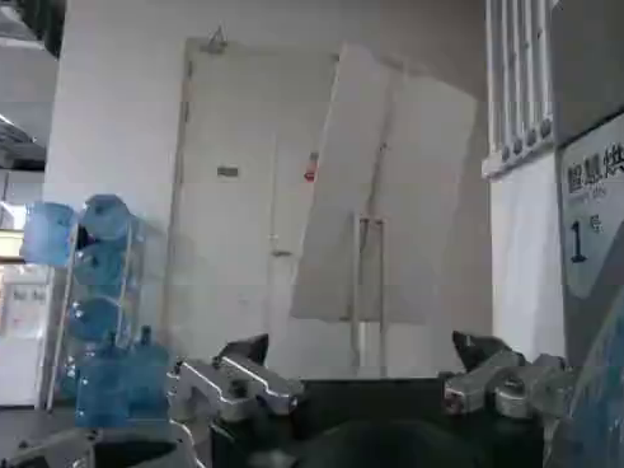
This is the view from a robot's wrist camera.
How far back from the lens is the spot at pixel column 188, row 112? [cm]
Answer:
431 centimeters, roughly.
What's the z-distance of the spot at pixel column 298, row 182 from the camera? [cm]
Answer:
The depth is 419 centimeters.
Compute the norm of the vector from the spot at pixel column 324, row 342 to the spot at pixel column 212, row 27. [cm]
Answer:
Close to 341 centimeters.
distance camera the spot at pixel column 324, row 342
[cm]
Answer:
Roughly 388 centimeters.
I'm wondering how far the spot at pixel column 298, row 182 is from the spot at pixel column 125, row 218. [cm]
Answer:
I get 158 centimeters.
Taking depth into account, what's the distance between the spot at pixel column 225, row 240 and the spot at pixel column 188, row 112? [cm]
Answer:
About 135 centimeters, straight-line.
